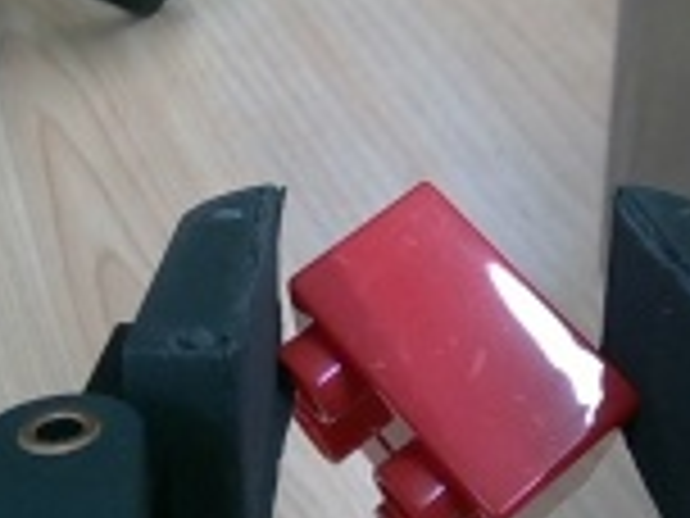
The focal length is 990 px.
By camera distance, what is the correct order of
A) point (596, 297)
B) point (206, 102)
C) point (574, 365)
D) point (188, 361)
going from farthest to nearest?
point (206, 102) > point (596, 297) > point (574, 365) > point (188, 361)

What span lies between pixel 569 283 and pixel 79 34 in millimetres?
158

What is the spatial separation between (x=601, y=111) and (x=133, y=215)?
124 mm

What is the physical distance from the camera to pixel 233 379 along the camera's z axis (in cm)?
7.4

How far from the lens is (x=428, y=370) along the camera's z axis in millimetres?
95

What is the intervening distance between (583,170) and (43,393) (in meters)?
0.139

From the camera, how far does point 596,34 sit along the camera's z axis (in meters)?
0.271

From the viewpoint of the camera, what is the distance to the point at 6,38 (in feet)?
0.941

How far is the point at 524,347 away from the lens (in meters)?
0.096

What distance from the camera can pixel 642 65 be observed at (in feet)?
0.519

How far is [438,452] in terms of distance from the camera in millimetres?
91

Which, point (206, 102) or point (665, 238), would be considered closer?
point (665, 238)

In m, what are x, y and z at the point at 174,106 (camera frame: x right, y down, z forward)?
(-0.046, -0.041, 0.267)

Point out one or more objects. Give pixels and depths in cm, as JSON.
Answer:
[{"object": "red toy brick", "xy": [456, 374], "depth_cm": 9.5}]

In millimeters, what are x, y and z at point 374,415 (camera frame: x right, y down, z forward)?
(3, 15, 99)

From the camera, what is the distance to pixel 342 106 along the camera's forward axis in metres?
0.264

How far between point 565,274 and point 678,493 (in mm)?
148
